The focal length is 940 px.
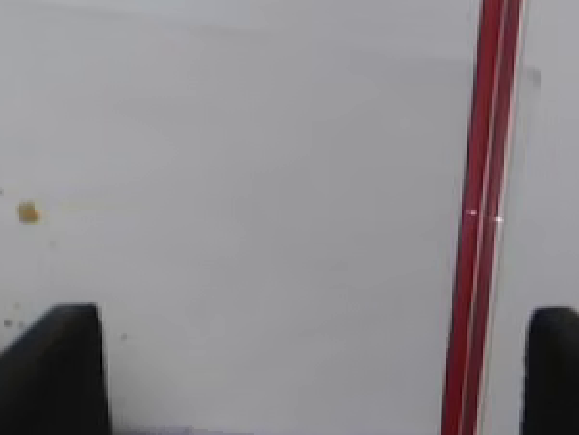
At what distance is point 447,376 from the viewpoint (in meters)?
0.28

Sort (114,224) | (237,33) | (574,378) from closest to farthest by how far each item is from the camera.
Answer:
1. (574,378)
2. (237,33)
3. (114,224)

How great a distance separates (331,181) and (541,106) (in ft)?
0.20

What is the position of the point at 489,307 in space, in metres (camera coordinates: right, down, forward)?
(0.057, 0.025, 0.269)

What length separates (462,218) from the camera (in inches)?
10.27

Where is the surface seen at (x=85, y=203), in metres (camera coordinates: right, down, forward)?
(-0.057, -0.004, 0.267)

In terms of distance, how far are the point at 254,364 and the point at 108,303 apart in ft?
0.15

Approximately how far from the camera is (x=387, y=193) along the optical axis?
0.853ft

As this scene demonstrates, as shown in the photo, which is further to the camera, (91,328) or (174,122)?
(174,122)

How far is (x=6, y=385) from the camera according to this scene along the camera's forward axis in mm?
98

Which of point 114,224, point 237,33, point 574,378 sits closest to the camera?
point 574,378

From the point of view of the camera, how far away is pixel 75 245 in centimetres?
27.1

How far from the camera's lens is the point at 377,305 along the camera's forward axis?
27.1 centimetres

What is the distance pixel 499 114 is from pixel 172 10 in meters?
0.09

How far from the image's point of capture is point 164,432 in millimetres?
289

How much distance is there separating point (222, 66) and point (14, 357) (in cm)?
15.7

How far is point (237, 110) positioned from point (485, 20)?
71mm

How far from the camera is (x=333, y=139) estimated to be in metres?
0.26

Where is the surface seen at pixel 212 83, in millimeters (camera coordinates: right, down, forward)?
(-21, -36, 253)

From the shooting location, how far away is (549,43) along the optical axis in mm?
243

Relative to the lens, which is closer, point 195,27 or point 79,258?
point 195,27
